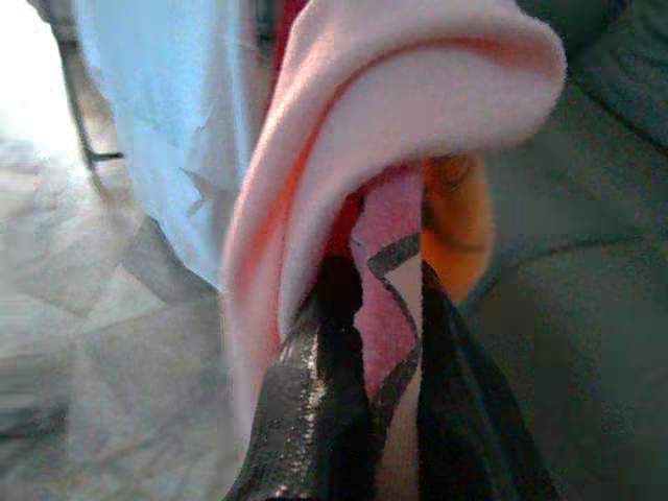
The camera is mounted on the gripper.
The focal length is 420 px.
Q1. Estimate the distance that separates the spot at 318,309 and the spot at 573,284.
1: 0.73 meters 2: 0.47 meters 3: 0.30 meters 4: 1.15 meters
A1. 2: 0.47 meters

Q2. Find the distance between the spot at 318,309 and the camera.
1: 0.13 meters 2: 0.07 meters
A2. 2: 0.07 meters

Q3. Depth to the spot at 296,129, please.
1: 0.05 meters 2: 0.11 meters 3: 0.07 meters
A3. 3: 0.07 meters

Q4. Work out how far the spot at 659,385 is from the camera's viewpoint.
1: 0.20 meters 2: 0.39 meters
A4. 2: 0.39 meters

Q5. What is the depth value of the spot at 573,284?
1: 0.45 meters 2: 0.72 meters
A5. 1: 0.45 meters

